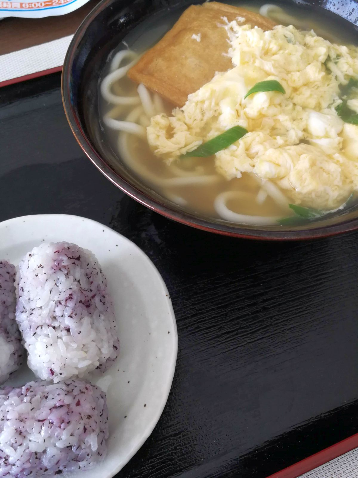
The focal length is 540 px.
Of the two, the green onion slice located at column 266, row 87 and the rice ball located at column 65, row 312, the farther is the green onion slice.
Depth comparison of the surface at column 23, row 14 and the surface at column 343, row 63: the farther is the surface at column 23, row 14.
Of the surface at column 118, row 243 and the surface at column 64, row 308, the one sitting further away is the surface at column 118, row 243.
